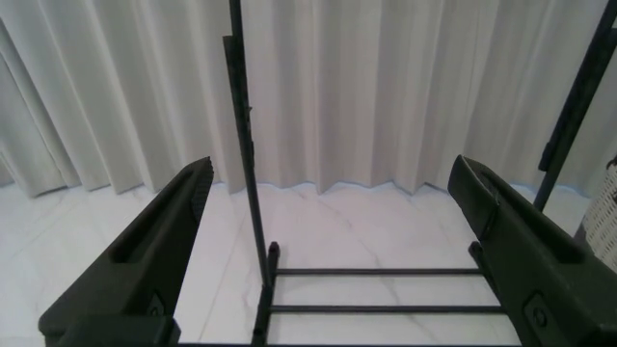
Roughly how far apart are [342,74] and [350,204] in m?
0.544

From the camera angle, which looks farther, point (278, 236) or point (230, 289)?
point (278, 236)

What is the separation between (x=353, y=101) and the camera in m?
1.306

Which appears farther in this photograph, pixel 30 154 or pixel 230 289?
pixel 30 154

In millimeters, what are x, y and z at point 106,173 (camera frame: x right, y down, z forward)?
(-950, -5, 1474)

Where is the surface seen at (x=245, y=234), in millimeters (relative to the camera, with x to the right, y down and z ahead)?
(-239, 231, 1218)

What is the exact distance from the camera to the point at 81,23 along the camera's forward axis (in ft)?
3.796

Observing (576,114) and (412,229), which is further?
(412,229)

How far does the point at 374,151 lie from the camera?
1.384 m

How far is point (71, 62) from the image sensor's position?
1.198 metres

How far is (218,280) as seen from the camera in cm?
102.7

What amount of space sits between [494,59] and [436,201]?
0.604m

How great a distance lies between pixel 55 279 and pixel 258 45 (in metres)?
1.088

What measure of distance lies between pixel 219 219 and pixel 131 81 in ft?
2.181

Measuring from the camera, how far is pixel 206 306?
37.07 inches

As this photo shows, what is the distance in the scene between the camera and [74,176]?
148.2 centimetres

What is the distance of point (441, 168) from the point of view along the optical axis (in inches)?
55.39

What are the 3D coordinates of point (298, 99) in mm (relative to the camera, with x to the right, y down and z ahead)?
(-36, -313, 1308)

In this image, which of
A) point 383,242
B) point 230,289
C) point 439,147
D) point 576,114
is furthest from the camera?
point 439,147

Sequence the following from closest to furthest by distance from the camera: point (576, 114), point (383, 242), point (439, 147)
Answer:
point (576, 114) < point (383, 242) < point (439, 147)

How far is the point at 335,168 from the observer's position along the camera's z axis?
1.451 metres

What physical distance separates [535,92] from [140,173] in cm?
174.9

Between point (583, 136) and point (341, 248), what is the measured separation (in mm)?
1121
